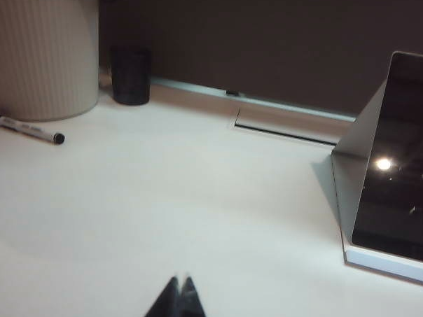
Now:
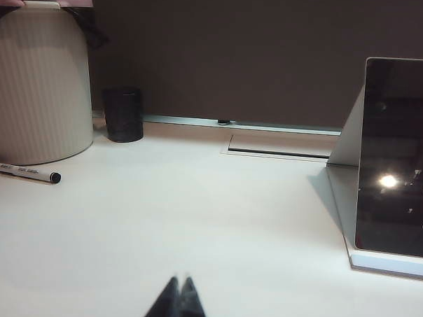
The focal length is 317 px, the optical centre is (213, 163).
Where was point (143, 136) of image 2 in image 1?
[149, 100]
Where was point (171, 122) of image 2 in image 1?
[179, 87]
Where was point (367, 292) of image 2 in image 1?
[357, 290]
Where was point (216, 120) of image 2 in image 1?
[225, 91]
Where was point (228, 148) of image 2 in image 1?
[235, 124]
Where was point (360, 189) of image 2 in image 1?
[365, 184]
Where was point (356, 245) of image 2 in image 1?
[352, 240]
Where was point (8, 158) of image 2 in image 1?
[11, 111]
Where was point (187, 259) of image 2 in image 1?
[187, 239]
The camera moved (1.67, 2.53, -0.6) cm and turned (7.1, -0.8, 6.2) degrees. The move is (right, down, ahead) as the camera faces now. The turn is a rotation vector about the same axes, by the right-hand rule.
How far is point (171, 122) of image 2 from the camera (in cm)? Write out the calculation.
Same point in image 1: (179, 87)
Lens distortion: small
With the camera's turn undone = (179, 87) rotated by (-7.1, 0.8, -6.2) degrees = (178, 131)
Disparity in y = 131 − 122 = 9 px, too small to triangulate
Estimated depth ≈ 77.2 cm
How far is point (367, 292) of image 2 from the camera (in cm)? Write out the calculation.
Same point in image 1: (357, 290)
Lens distortion: small
With the camera's turn undone = (357, 290) rotated by (-7.1, 0.8, -6.2) degrees = (387, 321)
Disparity in y = 321 − 292 = 29 px
Pixels from centre = 321 − 163 = 158 px
Depth = (focal length × move down − pixels from centre × move ahead) ÷ disparity = (317 × 2.53 − 158 × (-0.6)) ÷ 29 = (802.01 − (-94.8)) ÷ 29 = 896.81 ÷ 29 = 30.9 cm
